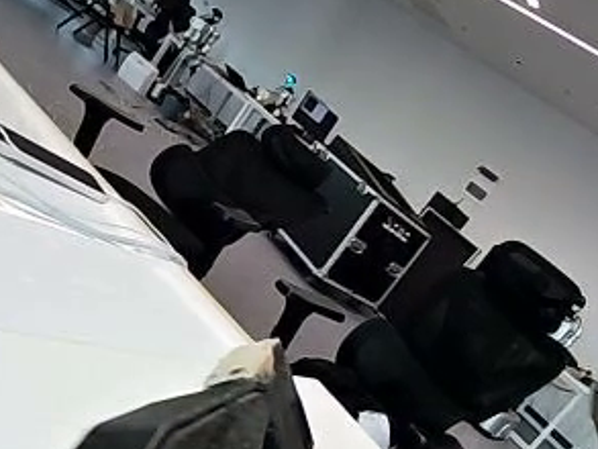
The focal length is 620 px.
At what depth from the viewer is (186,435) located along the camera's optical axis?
0.073 metres

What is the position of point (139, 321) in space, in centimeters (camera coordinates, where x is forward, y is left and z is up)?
(64.7, 15.5, -9.8)

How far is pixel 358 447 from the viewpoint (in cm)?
65.5

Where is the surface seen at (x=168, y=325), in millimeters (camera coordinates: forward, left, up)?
(681, 136, -108)

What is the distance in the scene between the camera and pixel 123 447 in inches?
2.73

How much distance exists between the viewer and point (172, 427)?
0.238 feet

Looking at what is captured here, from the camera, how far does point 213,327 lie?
0.748 m

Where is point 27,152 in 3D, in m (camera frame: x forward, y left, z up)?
(0.906, 0.334, 0.081)

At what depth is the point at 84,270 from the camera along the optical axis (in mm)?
686

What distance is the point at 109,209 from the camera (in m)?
0.907

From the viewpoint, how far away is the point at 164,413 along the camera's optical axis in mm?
77

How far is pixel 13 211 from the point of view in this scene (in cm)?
71.6
